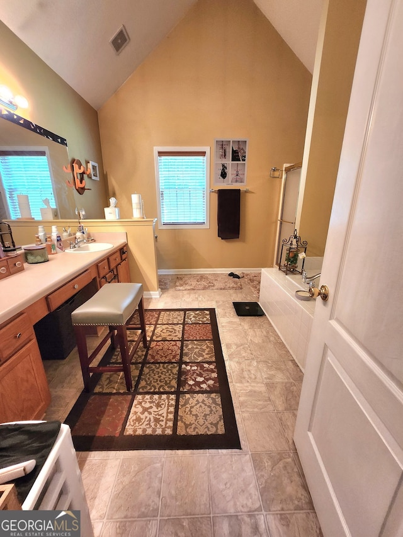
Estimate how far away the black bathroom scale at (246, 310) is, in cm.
257.8
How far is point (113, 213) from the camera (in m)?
2.63
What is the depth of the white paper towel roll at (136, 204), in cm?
264.2
